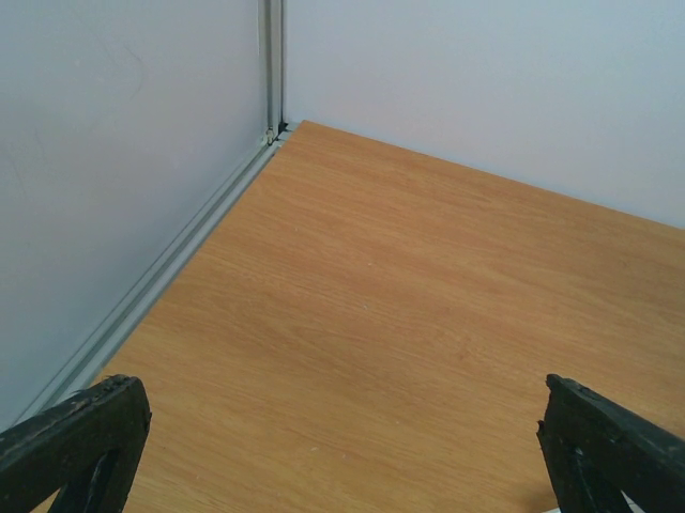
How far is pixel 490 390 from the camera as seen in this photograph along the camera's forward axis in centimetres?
40.1

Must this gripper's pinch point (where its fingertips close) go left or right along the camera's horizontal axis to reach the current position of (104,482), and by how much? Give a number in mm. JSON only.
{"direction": "left", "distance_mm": 46}

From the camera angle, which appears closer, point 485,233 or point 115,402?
point 115,402

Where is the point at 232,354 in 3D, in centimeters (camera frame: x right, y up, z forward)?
(-10.2, -9.6, 40.0)

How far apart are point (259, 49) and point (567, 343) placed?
1.779 ft

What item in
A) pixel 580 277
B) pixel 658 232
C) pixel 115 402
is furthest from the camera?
pixel 658 232

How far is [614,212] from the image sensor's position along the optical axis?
0.60 m

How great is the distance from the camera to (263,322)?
0.43 metres

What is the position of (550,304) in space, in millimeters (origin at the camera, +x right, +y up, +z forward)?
(243, -58, 477)

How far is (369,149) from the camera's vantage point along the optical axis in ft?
2.10

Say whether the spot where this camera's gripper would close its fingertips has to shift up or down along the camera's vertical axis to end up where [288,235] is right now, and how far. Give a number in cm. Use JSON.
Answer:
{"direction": "up", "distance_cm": 5.5}

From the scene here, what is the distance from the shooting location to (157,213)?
1.604 feet

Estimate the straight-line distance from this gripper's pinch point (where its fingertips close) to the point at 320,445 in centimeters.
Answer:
28.9

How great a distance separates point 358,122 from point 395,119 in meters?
0.06

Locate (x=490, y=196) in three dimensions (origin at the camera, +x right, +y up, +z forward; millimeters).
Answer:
(216, 82, 595)

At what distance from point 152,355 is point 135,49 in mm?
282

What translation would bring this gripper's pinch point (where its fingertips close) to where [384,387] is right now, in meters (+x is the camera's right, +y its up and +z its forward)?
(0.042, -0.092, 0.298)

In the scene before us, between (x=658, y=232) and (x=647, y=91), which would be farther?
(x=658, y=232)

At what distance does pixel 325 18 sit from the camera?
0.56 meters

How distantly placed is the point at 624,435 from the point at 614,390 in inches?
16.85

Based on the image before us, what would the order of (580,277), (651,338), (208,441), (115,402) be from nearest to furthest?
(115,402) → (208,441) → (651,338) → (580,277)

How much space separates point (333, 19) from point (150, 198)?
13.20 inches

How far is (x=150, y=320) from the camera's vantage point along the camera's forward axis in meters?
0.42

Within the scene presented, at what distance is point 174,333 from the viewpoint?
0.41 metres

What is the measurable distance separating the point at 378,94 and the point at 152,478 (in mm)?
538

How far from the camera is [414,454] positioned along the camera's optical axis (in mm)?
356
